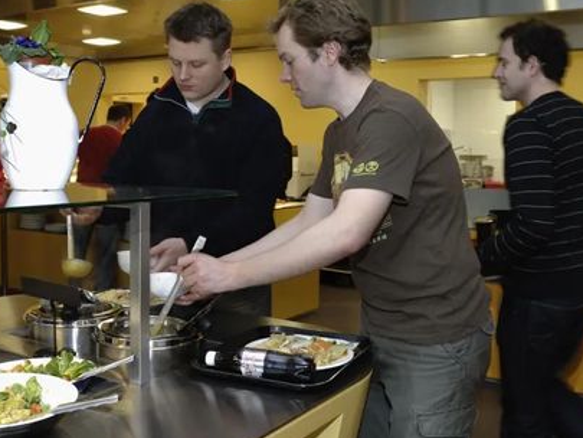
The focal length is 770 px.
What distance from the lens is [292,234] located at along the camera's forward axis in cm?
182

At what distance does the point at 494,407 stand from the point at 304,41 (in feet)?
8.27

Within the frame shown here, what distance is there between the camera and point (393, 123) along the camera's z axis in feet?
4.94

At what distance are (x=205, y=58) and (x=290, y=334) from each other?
0.91 meters

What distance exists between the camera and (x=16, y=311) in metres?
1.83

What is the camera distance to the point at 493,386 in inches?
154

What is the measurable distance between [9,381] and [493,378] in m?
3.15

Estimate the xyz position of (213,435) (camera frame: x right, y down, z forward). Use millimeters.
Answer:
(-115, 321, 1133)

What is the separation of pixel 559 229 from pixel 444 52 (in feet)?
7.52

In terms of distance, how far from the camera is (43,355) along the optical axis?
1.43 m

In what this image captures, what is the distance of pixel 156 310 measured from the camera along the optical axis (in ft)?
5.59

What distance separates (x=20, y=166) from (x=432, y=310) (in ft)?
2.86

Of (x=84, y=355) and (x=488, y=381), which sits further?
(x=488, y=381)

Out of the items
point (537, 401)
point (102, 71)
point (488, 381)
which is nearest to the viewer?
point (102, 71)

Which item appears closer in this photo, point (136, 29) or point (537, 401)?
point (537, 401)

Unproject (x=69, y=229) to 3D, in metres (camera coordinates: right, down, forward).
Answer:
(-0.52, 0.03, 1.77)

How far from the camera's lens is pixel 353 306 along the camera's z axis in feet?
19.8

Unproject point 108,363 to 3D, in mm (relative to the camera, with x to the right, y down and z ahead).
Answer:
(-331, 262, 1376)

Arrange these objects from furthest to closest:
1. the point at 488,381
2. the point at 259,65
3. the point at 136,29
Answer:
the point at 259,65 > the point at 136,29 > the point at 488,381

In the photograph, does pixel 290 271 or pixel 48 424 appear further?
pixel 290 271

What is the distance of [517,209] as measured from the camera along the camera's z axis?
236cm

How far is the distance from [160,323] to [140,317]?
225 millimetres

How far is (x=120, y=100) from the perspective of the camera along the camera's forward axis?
939 centimetres
